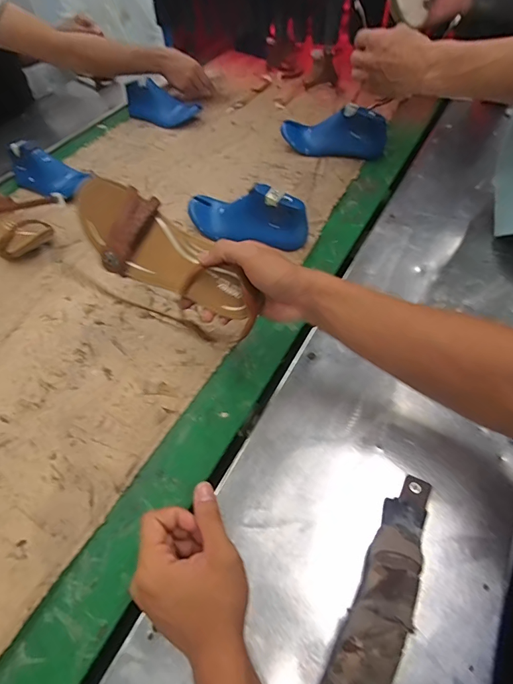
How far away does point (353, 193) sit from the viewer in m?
0.771

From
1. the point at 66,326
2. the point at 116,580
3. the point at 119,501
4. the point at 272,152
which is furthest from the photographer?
the point at 272,152

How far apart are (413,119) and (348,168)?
279mm

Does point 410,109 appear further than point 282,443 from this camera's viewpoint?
Yes

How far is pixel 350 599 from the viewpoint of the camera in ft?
1.236

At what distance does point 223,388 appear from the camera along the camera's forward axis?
519mm

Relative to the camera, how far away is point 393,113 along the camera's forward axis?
0.986 m

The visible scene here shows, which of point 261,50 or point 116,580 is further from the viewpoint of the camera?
point 261,50

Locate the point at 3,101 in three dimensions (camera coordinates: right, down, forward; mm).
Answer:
(-719, -685, 1118)

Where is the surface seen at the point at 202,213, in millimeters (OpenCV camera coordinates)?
(-99, -236, 719)

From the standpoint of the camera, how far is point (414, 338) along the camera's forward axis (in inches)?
14.87

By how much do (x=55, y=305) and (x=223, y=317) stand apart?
32.8 centimetres

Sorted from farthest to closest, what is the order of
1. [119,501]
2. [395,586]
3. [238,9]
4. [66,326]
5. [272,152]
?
[238,9]
[272,152]
[66,326]
[119,501]
[395,586]

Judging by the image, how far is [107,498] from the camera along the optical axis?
44.1cm

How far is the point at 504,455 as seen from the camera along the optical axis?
447 mm

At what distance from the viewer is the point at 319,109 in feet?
3.327

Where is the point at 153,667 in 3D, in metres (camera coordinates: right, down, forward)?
(-0.093, 0.293, 0.354)

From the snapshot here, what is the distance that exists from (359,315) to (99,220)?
299mm

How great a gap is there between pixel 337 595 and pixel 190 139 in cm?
98.8

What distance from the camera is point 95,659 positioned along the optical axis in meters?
0.358

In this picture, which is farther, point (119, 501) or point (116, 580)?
point (119, 501)

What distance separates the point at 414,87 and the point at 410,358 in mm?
429

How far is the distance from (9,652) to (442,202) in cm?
90.2
